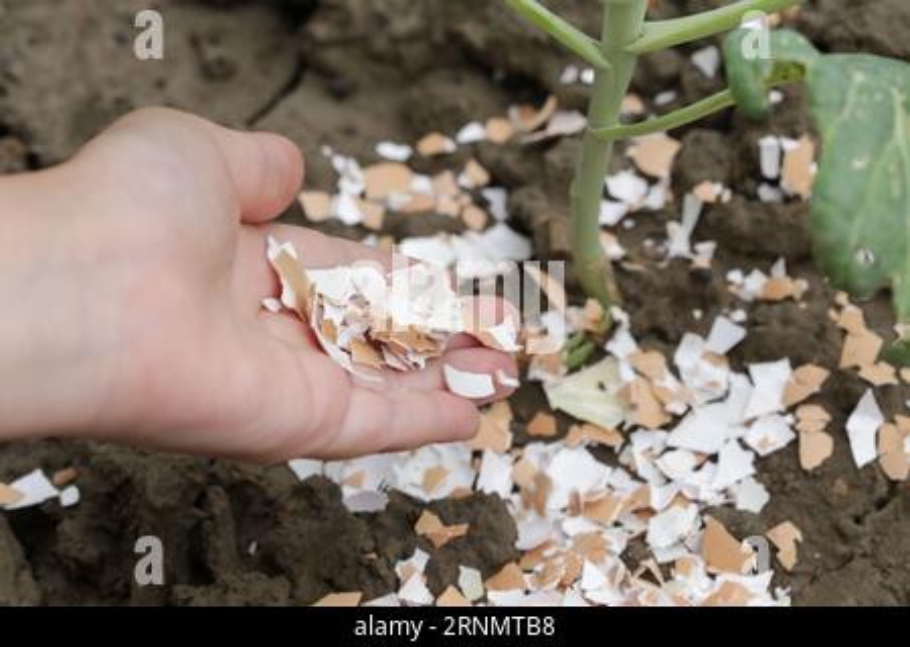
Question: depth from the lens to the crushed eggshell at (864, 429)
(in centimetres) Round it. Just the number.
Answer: 57

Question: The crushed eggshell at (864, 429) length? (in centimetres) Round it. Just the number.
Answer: 2

